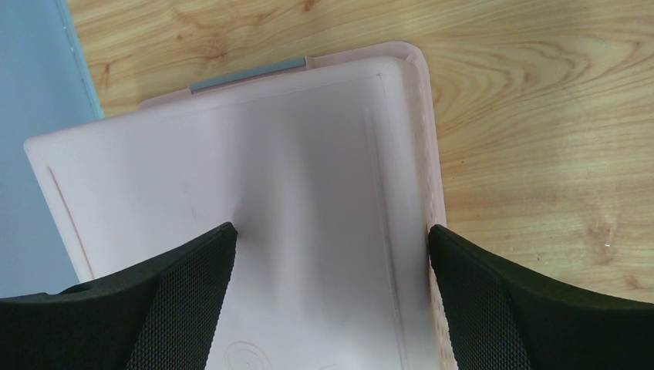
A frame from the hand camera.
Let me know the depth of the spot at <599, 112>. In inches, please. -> 6.6 inches
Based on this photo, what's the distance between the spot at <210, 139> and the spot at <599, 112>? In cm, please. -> 18.9 centimeters
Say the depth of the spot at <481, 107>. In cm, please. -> 18.1 centimeters
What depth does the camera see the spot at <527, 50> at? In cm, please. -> 16.7 centimeters
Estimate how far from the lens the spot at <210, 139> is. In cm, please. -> 13.6 centimeters
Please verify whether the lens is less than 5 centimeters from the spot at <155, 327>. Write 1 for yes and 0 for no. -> 0
